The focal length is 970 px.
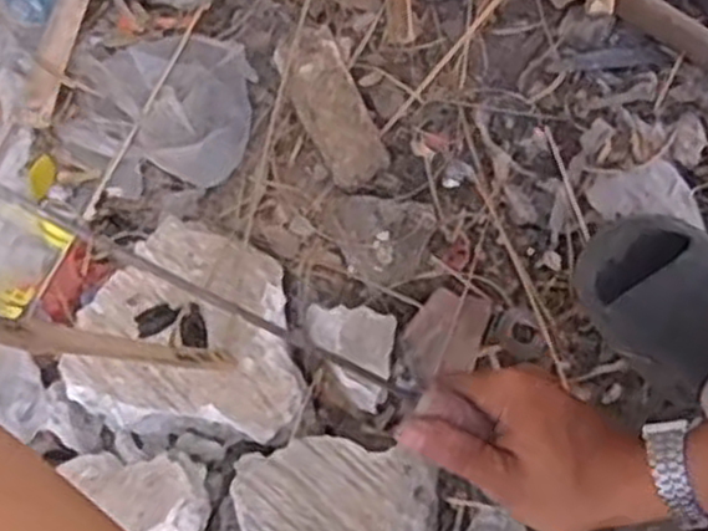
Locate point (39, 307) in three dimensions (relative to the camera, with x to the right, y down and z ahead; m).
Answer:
(-0.298, 0.038, 0.952)

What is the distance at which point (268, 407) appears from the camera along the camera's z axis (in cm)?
83.9

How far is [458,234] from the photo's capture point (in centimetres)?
85.4

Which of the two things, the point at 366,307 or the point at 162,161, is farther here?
the point at 162,161

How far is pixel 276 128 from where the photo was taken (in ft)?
3.072

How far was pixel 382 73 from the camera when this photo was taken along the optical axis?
916 mm

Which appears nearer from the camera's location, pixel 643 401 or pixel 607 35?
pixel 643 401

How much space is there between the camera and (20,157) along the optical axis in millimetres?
987

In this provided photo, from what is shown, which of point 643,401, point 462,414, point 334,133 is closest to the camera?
point 462,414

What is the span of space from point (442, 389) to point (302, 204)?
1.355 feet

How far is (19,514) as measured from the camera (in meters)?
0.226

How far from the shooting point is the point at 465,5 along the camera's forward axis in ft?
3.105

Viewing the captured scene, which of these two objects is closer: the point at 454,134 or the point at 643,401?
the point at 643,401

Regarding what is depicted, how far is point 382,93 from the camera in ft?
3.066

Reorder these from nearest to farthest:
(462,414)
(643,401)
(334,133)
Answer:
1. (462,414)
2. (643,401)
3. (334,133)

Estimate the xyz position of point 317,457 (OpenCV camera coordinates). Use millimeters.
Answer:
(-27, 151, 791)

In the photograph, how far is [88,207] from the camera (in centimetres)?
97.5

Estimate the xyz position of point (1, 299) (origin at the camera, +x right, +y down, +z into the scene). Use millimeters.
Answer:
(-334, 30, 956)

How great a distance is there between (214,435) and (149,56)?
15.24 inches

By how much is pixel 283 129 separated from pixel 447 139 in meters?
0.161

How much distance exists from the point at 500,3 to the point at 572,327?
0.330 m

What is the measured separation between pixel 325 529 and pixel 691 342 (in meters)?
0.314

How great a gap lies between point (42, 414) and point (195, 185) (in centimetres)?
24.8
